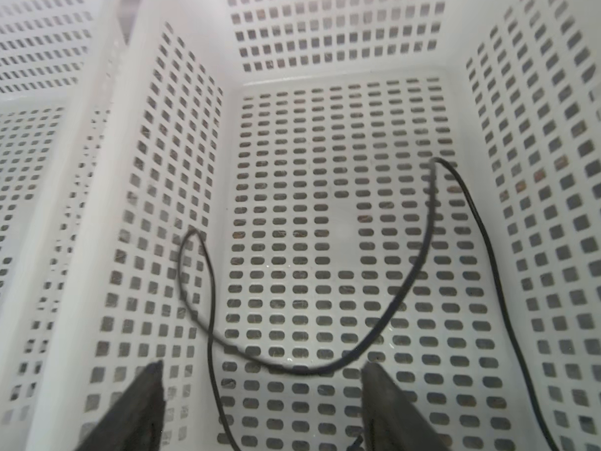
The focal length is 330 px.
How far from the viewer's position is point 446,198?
0.246 metres

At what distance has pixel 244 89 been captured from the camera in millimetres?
292

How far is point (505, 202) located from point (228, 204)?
189 millimetres

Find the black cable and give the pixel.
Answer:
[295,370]

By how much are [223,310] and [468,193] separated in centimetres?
18.6

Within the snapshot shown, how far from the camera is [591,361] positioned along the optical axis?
17.8cm

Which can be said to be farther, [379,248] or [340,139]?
[340,139]

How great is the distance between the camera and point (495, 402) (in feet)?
0.690

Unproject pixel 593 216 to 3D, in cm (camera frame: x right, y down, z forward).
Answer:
(13.7, -0.5, 17.5)

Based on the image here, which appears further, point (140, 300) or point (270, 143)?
point (270, 143)

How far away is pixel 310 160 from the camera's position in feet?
0.868

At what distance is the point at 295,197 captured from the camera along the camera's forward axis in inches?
10.24

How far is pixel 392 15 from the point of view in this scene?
25.1 cm

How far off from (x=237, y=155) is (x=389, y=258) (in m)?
0.140

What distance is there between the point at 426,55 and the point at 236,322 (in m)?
0.246

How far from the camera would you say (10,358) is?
0.142 m

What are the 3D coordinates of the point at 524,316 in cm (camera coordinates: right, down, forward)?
(12.7, 4.7, 21.4)

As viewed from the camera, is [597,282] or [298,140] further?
[298,140]
